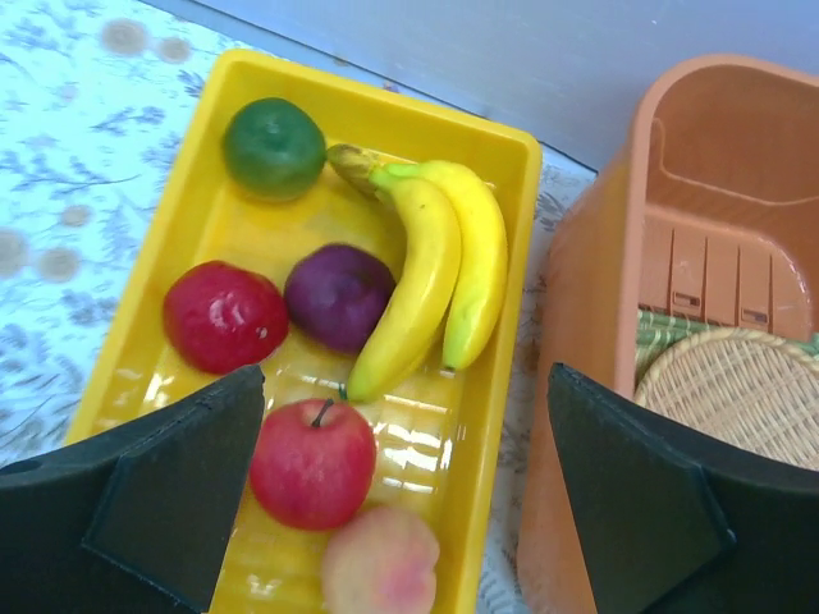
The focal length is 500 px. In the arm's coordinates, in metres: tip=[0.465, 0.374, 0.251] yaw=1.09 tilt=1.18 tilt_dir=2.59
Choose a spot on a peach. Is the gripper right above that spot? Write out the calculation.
Peach: at (379, 559)
Spot straight below the gripper: (367, 422)
Error right in the image ≈ 0.007 m
Error up in the image ≈ -0.074 m
Image right, in the arm's axes = (cos(yaw), sin(yaw)) = (cos(1.09), sin(1.09)) = (0.462, 0.887)
Image up, in the arm's axes = (-sin(yaw), cos(yaw)) = (-0.887, 0.462)
Move = error right * image right + error up * image up = 0.007 * (0.462, 0.887) + (-0.074) * (-0.887, 0.462) = (0.069, -0.028) m
New position = tip + move = (0.465, 0.374) + (0.069, -0.028) = (0.534, 0.346) m
Distance to move = sqrt(0.069^2 + (-0.028)^2) = 0.074 m
Lined up (within 0.02 m)? 0.074 >= 0.02, so no
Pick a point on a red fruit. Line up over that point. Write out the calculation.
Red fruit: at (223, 310)
Spot straight below the gripper: (367, 422)
Error right in the image ≈ -0.087 m
Error up in the image ≈ 0.064 m
Image right, in the arm's axes = (cos(yaw), sin(yaw)) = (cos(1.09), sin(1.09)) = (0.462, 0.887)
Image up, in the arm's axes = (-sin(yaw), cos(yaw)) = (-0.887, 0.462)
Move = error right * image right + error up * image up = -0.087 * (0.462, 0.887) + 0.064 * (-0.887, 0.462) = (-0.097, -0.048) m
New position = tip + move = (0.465, 0.374) + (-0.097, -0.048) = (0.368, 0.326) m
Distance to move = sqrt((-0.097)^2 + (-0.048)^2) = 0.108 m
Already lined up (within 0.02 m)? 0.108 >= 0.02, so no
